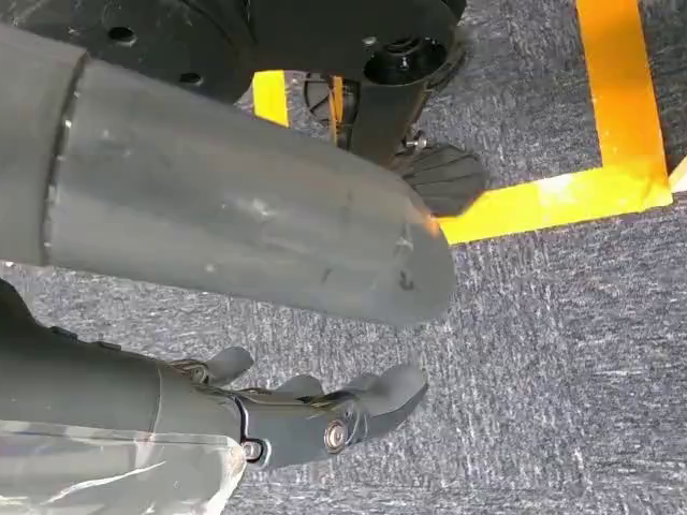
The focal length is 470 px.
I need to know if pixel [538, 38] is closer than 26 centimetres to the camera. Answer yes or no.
no
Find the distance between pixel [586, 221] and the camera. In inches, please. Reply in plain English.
Pixel [586, 221] is at a depth of 23.4 inches.
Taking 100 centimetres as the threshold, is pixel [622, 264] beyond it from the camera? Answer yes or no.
no
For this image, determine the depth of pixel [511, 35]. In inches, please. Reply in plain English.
The distance from the camera to pixel [511, 35] is 25.8 inches.
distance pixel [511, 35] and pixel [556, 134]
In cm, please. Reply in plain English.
The distance of pixel [511, 35] from pixel [556, 134] is about 15.6 centimetres.
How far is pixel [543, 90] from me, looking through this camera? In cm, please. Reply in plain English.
From the viewpoint of this photo, pixel [543, 90] is 63.2 centimetres away.
